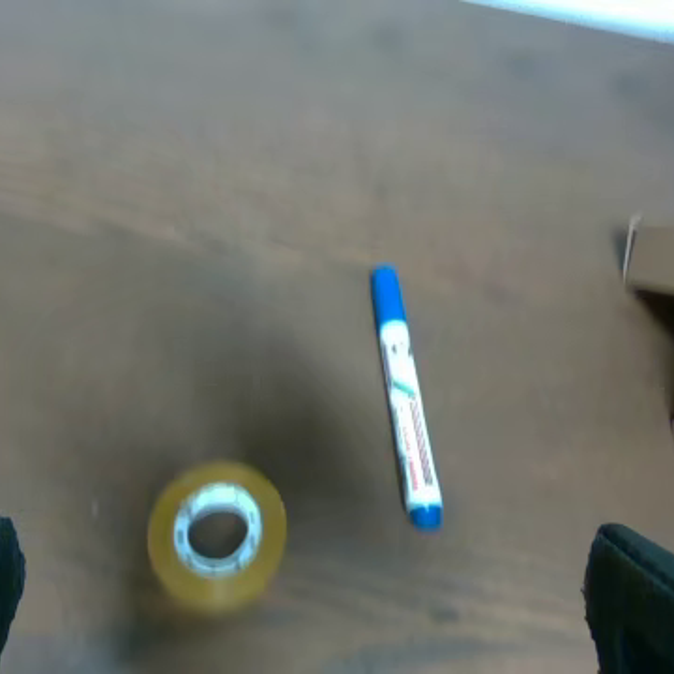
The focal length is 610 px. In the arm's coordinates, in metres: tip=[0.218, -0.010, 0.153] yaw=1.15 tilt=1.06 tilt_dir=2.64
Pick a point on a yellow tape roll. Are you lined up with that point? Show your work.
Yellow tape roll: at (212, 583)
Where the gripper would land if lowered vertically: (229, 666)
Error right in the picture ≈ -0.010 m
Error up in the picture ≈ 0.026 m
Picture right, in the arm's axes = (cos(yaw), sin(yaw)) = (cos(1.15), sin(1.15)) = (0.408, 0.913)
Picture up, in the arm's axes = (-sin(yaw), cos(yaw)) = (-0.913, 0.408)
Move = error right × picture right + error up × picture up = -0.010 × (0.408, 0.913) + 0.026 × (-0.913, 0.408) = (-0.028, 0.001) m
Goal = tip + move = (0.218, -0.010) + (-0.028, 0.001) = (0.190, -0.009) m
Length of the move = √((-0.028)² + 0.001²) = 0.028 m
Lined up (within 0.02 m)? 0.028 ≥ 0.02, so no
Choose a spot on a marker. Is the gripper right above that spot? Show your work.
Marker: at (420, 483)
Where the gripper would land if lowered vertically: (229, 666)
Error right in the picture ≈ 0.078 m
Error up in the picture ≈ 0.072 m
Picture right, in the arm's axes = (cos(yaw), sin(yaw)) = (cos(1.15), sin(1.15)) = (0.408, 0.913)
Picture up, in the arm's axes = (-sin(yaw), cos(yaw)) = (-0.913, 0.408)
Move = error right × picture right + error up × picture up = 0.078 × (0.408, 0.913) + 0.072 × (-0.913, 0.408) = (-0.034, 0.101) m
Goal = tip + move = (0.218, -0.010) + (-0.034, 0.101) = (0.184, 0.091) m
Length of the move = √((-0.034)² + 0.101²) = 0.107 m
Lined up (within 0.02 m)? 0.107 ≥ 0.02, so no
